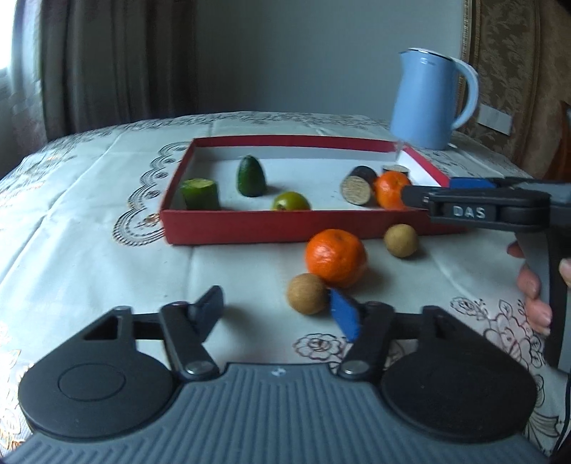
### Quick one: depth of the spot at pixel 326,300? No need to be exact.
Roughly 6 inches.

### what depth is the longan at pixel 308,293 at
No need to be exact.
Roughly 6 inches.

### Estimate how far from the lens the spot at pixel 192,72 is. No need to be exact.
Roughly 44 inches.

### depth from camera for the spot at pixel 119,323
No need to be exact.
Roughly 3 inches.

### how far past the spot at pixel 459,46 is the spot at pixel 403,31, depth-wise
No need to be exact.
Roughly 5 inches.

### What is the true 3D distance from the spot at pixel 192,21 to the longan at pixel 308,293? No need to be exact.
Roughly 55 inches.

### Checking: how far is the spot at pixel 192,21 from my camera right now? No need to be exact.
Roughly 38 inches.

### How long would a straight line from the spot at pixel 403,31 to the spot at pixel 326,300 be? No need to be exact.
Roughly 48 inches.

